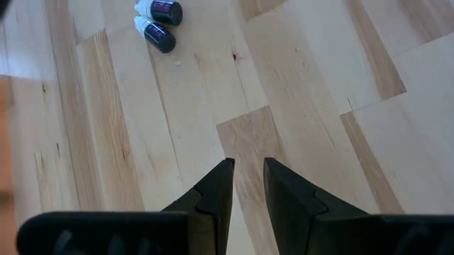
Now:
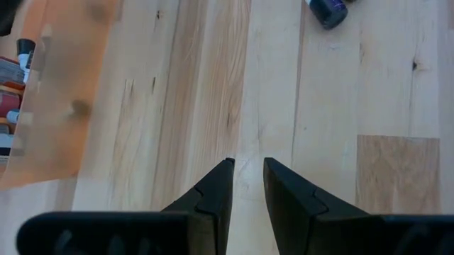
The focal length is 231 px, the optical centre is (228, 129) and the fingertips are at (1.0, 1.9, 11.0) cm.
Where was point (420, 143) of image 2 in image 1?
[258, 113]
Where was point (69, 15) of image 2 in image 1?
out of view
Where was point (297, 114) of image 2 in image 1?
[170, 127]
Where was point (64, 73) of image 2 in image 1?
out of view
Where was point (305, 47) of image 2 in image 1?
[158, 72]
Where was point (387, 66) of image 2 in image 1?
[218, 64]
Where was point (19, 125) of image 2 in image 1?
out of view
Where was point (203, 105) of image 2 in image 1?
[101, 148]
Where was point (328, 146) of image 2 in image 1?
[199, 143]
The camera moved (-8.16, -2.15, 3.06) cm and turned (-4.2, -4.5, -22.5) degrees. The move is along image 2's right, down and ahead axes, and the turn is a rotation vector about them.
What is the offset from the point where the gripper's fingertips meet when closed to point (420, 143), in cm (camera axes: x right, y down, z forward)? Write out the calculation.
Same point in image 1: (258, 113)
Lens distortion: small
Without the rotation = (258, 113) rotated by (4.2, 4.5, 22.5) degrees = (284, 113)
Shift in x = 284 - 420 = -136 px
Pixels from centre = 284 - 228 = 56 px
Depth = (focal length * move right - pixels from centre * move ahead) / shift = (231 * (-8.16) - 56 * 3.06) / (-136) = (-1884.96 - 171.36) / (-136) = -2056.32 / (-136) = 15.1 cm
Right of the camera ~ 12.8 cm
Down from the camera ~ 0.9 cm
From the fingertips = (right, down, depth) - fingertips = (12.8, 0.9, 15.1) - (1.0, 1.9, 11.0) = (11.8, -1.0, 4.1) cm
Between the fingers? no
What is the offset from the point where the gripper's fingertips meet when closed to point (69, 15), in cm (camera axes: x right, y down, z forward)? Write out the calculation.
Same point in image 1: out of view, so can't triangulate
Depth by eye ~ 21.7 cm
Right of the camera ~ -15.2 cm
Down from the camera ~ -11.0 cm
From the fingertips = (right, down, depth) - fingertips = (-15.2, -11.0, 21.7) - (1.0, 1.9, 11.0) = (-16.2, -12.9, 10.7) cm
Between the fingers? no
